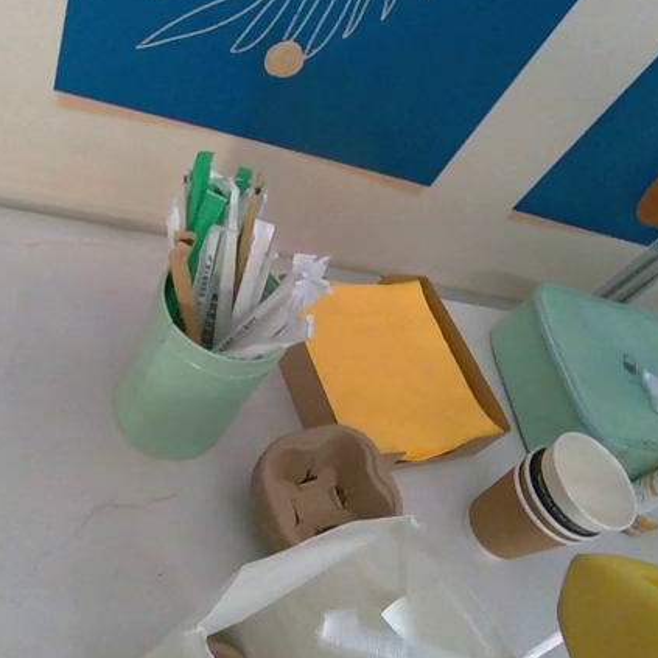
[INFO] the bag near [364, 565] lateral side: right
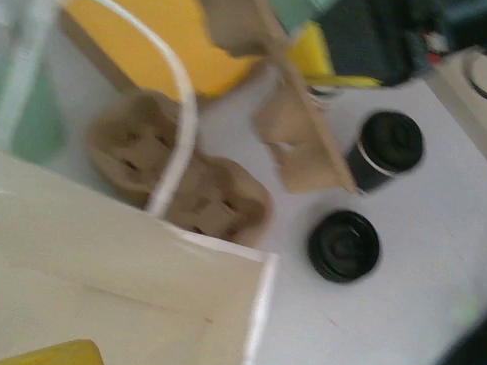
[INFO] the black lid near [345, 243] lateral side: right
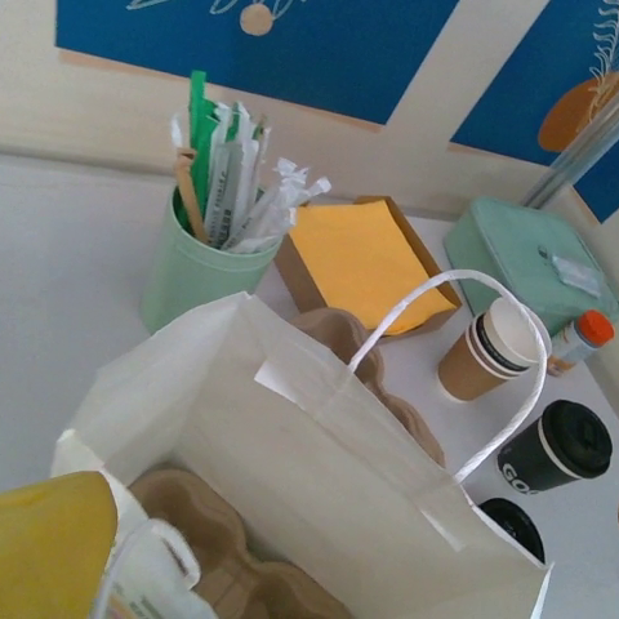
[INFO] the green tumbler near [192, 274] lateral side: left
